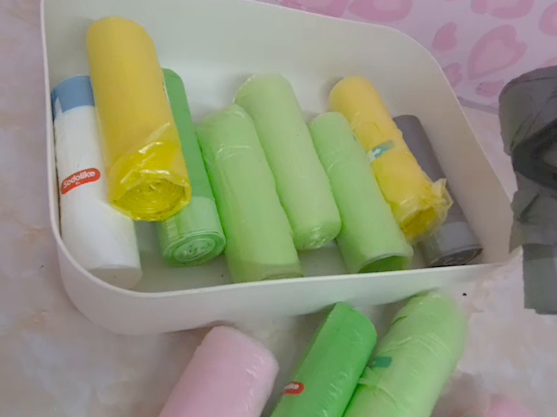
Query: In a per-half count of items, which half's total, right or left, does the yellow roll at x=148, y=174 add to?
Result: Left
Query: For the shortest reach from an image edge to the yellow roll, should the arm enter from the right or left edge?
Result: Left
